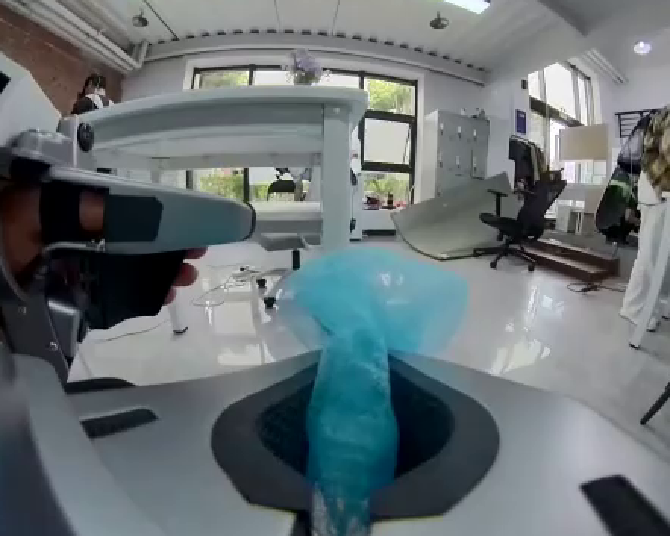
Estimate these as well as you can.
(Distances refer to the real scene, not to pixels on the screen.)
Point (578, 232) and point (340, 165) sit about 388.4 centimetres from each other.
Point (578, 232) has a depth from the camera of 218.8 centimetres.
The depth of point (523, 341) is 86.1 centimetres.
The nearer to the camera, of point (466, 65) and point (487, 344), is point (487, 344).
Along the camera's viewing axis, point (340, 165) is 35.5 centimetres out.
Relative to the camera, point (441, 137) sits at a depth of 255.5 centimetres.
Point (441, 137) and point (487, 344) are 278.8 centimetres apart.
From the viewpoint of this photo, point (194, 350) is 88.7 centimetres away.
